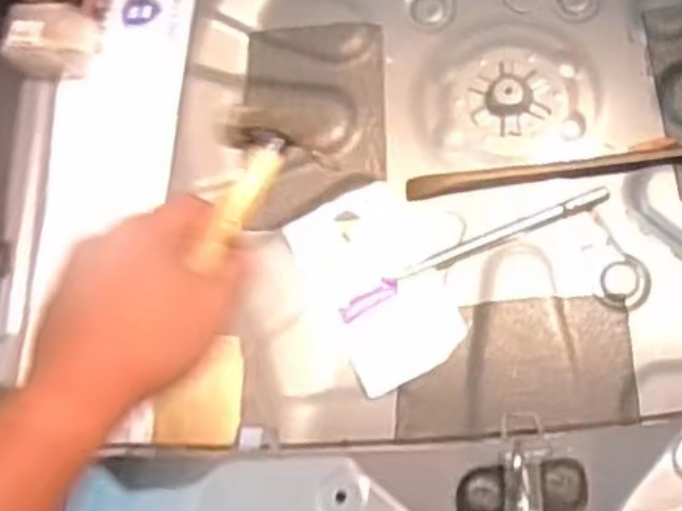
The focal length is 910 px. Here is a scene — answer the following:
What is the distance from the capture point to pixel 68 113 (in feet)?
3.188

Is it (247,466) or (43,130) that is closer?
(247,466)

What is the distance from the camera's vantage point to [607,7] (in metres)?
0.959

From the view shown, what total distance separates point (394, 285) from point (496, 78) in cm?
24.0

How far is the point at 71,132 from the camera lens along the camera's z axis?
3.189 feet

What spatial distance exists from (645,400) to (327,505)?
13.11 inches

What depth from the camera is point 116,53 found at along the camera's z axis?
0.964 metres

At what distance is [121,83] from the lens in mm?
970

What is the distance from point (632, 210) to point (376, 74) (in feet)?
1.041

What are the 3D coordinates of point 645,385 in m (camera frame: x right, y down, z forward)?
(0.297, 0.130, 0.869)

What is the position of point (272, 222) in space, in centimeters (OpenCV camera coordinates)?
(-6.0, -3.5, 95.8)

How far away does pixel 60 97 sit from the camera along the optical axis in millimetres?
971

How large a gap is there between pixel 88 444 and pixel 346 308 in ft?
1.663

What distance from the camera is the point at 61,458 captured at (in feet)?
1.439

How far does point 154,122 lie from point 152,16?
0.109 meters

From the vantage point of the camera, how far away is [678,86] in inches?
36.97

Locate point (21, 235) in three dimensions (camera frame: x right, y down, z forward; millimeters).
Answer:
(-284, -24, 960)

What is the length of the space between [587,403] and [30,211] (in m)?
0.559

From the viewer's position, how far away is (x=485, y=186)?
3.115ft

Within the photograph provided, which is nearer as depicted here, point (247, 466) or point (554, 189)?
point (247, 466)
